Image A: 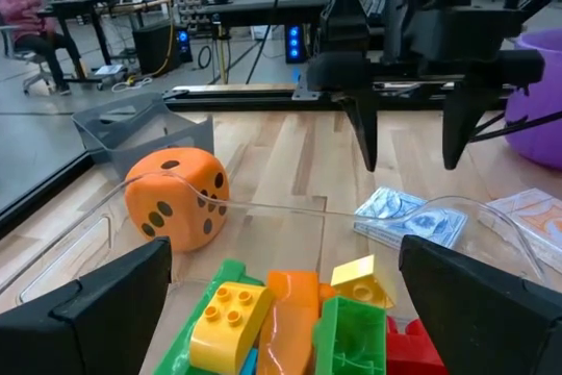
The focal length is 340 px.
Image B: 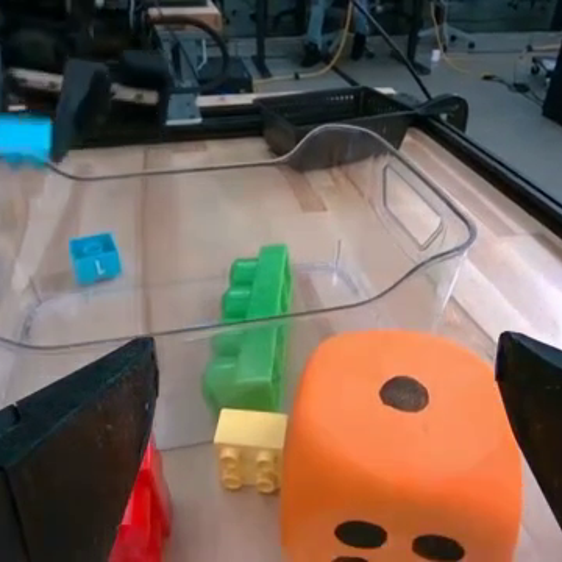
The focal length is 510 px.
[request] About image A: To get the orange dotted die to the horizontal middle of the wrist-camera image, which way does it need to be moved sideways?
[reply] right
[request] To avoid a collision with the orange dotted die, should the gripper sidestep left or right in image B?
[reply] left
